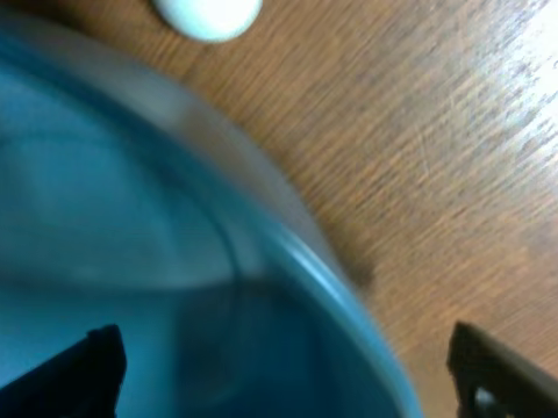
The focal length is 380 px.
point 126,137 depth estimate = 9.5 centimeters
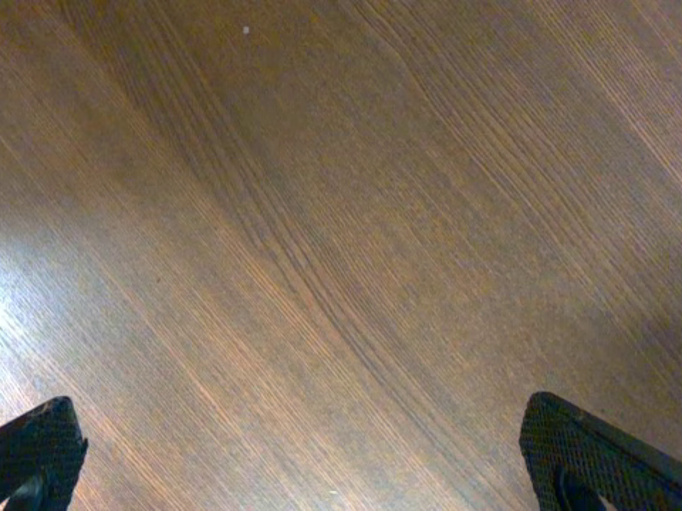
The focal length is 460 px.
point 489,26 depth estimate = 35.4 centimeters
